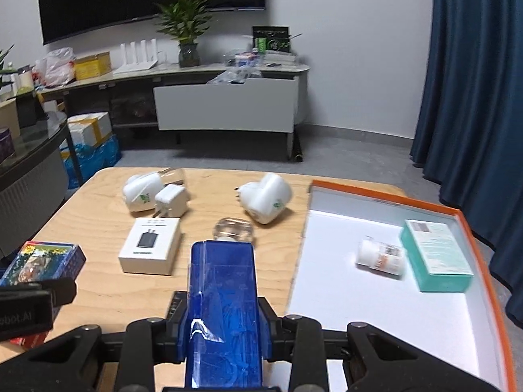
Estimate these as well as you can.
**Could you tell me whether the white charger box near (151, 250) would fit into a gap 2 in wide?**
no

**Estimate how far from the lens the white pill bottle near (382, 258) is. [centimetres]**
about 28.1 cm

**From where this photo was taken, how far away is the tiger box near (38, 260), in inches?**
about 7.2 in

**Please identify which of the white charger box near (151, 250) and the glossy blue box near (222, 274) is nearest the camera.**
the glossy blue box

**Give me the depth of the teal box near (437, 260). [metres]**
about 0.264 m

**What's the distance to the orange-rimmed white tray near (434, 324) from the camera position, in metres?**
about 0.237 m

